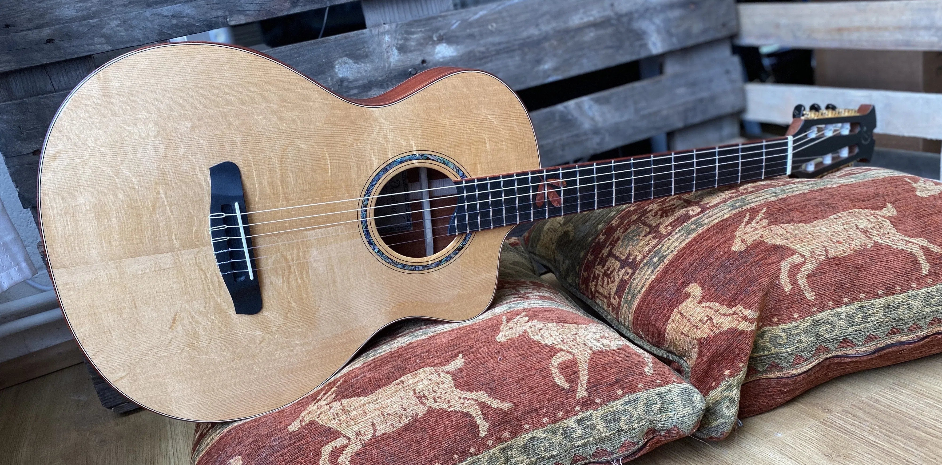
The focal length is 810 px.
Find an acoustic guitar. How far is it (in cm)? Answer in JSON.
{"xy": [315, 212], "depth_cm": 92.8}
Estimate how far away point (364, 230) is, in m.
0.952
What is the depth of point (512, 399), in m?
0.880
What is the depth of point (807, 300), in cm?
97.2
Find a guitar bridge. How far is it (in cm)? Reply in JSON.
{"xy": [234, 237], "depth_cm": 89.0}
